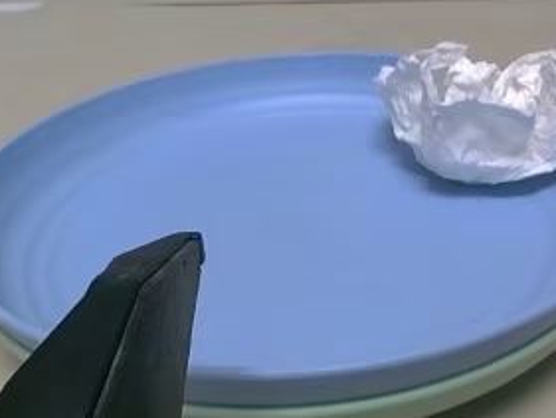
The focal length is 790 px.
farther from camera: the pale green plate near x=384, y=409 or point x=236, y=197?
Point x=236, y=197
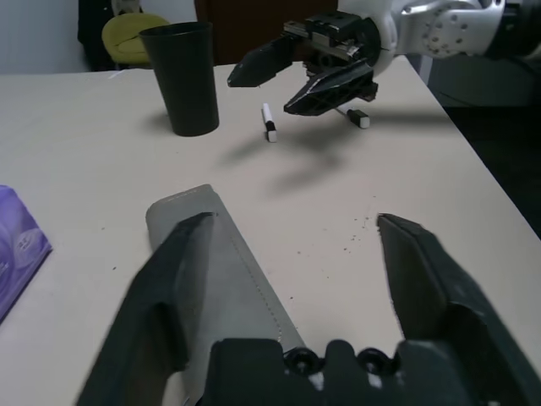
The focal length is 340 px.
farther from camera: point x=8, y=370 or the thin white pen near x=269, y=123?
The thin white pen near x=269, y=123
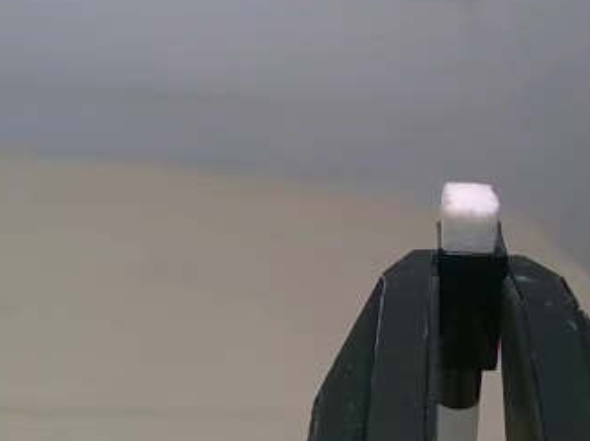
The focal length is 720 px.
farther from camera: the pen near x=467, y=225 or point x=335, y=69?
Point x=335, y=69
